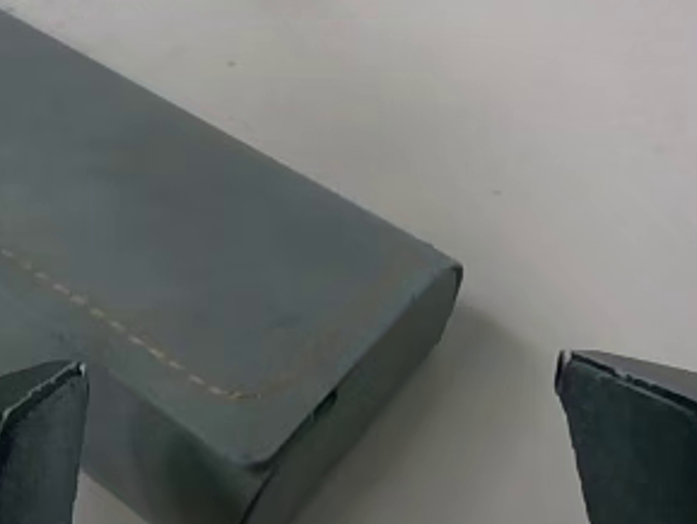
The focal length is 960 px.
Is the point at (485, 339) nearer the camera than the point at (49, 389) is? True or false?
False
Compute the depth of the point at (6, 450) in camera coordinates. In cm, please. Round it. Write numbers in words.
Six centimetres
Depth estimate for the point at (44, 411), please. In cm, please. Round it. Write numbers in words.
Eight centimetres
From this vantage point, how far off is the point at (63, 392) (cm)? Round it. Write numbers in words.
Eight centimetres
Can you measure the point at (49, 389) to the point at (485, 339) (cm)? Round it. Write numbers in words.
Six centimetres
